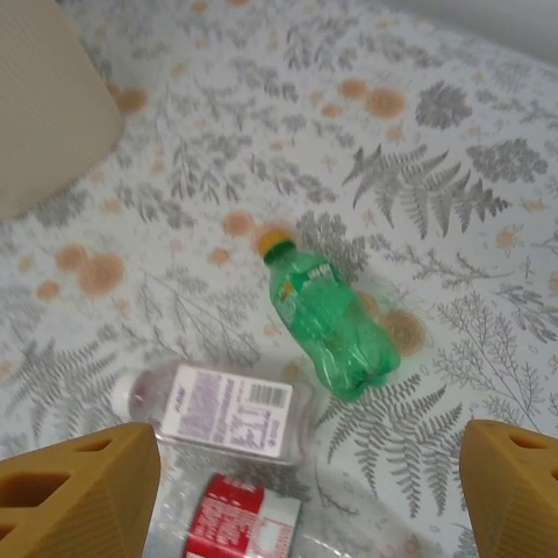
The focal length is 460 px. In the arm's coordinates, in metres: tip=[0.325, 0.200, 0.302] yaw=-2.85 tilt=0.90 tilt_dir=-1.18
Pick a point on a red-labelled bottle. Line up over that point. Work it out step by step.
Red-labelled bottle: at (249, 521)
Going straight down, the gripper lands at: (354, 476)
Offset right in the image ≈ -0.066 m
Offset up in the image ≈ -0.027 m
Image right, in the arm's axes = (cos(yaw), sin(yaw)) = (cos(-2.85), sin(-2.85)) = (-0.958, -0.287)
Image up, in the arm's axes = (-sin(yaw), cos(yaw)) = (0.287, -0.958)
Move = offset right × image right + offset up × image up = -0.066 × (-0.958, -0.287) + (-0.027) × (0.287, -0.958) = (0.055, 0.045) m
Target = tip + move = (0.325, 0.200) + (0.055, 0.045) = (0.380, 0.245) m
Length of the move = √(0.055² + 0.045²) = 0.071 m
Lined up already (within 0.02 m)? 0.071 ≥ 0.02, so no
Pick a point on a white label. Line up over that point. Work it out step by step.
White label: at (214, 409)
Going straight down, the gripper lands at: (354, 476)
Offset right in the image ≈ -0.101 m
Offset up in the image ≈ 0.046 m
Image right, in the arm's axes = (cos(yaw), sin(yaw)) = (cos(-2.85), sin(-2.85)) = (-0.958, -0.287)
Image up, in the arm's axes = (-sin(yaw), cos(yaw)) = (0.287, -0.958)
Move = offset right × image right + offset up × image up = -0.101 × (-0.958, -0.287) + 0.046 × (0.287, -0.958) = (0.110, -0.015) m
Target = tip + move = (0.325, 0.200) + (0.110, -0.015) = (0.435, 0.185) m
Length of the move = √(0.110² + (-0.015)²) = 0.111 m
Lined up already (within 0.02 m)? 0.111 ≥ 0.02, so no
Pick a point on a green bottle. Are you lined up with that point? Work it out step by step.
Green bottle: at (331, 322)
Going straight down, the gripper lands at: (354, 476)
Offset right in the image ≈ -0.010 m
Offset up in the image ≈ 0.105 m
Image right, in the arm's axes = (cos(yaw), sin(yaw)) = (cos(-2.85), sin(-2.85)) = (-0.958, -0.287)
Image up, in the arm's axes = (-sin(yaw), cos(yaw)) = (0.287, -0.958)
Move = offset right × image right + offset up × image up = -0.010 × (-0.958, -0.287) + 0.105 × (0.287, -0.958) = (0.040, -0.098) m
Target = tip + move = (0.325, 0.200) + (0.040, -0.098) = (0.365, 0.102) m
Length of the move = √(0.040² + (-0.098)²) = 0.106 m
Lined up (within 0.02 m)? 0.106 ≥ 0.02, so no
